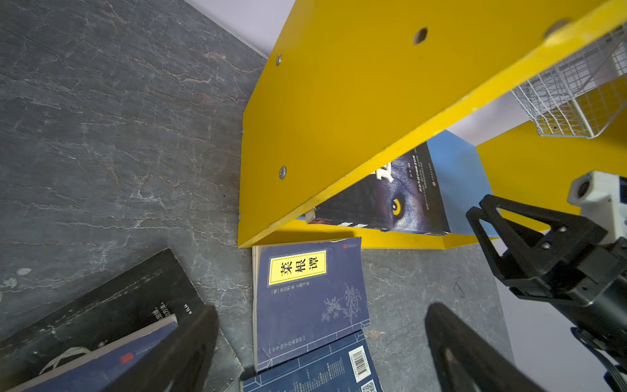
Which is nearer to bumping into the bottom border of the picture: the black book at [395, 200] or the yellow label at [295, 267]?
=> The yellow label
If the image is turned a quarter turn clockwise, does the black book at [395, 200] end up higher or lower than the yellow label at [295, 267]?
=> Lower
To set a block down between the black book at [395, 200] and the yellow label at [295, 267] in the image, which side of the black book at [395, 200] should it go on, right or left?
=> Left
